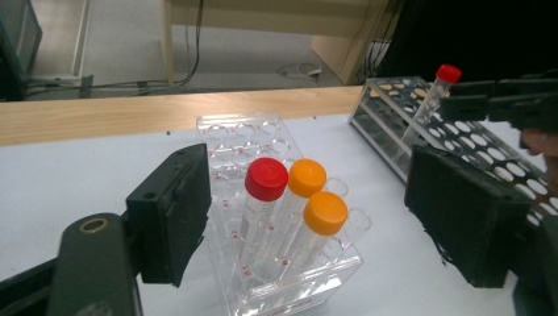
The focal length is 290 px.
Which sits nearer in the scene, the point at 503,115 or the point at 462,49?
the point at 503,115

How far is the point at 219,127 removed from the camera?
0.808ft

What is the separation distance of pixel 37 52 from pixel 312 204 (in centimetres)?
199.6

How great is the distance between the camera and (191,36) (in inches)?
78.58

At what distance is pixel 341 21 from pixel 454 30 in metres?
0.654

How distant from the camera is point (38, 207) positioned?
9.23 inches

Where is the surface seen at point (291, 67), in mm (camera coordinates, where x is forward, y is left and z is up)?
(2039, -90, 646)

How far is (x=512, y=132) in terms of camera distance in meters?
0.518

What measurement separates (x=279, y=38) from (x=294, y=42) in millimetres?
124

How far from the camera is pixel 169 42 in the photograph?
4.757 feet

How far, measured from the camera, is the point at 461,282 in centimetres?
27.2

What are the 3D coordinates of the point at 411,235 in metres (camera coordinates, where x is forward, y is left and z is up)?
(0.299, -0.139, -0.081)

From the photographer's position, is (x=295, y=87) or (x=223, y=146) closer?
(x=223, y=146)

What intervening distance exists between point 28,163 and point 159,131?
0.431 feet

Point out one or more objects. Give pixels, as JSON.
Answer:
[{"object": "clear rack", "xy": [263, 132]}]

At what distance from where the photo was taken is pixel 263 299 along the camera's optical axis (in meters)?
0.170

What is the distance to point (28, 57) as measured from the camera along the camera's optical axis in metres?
1.280
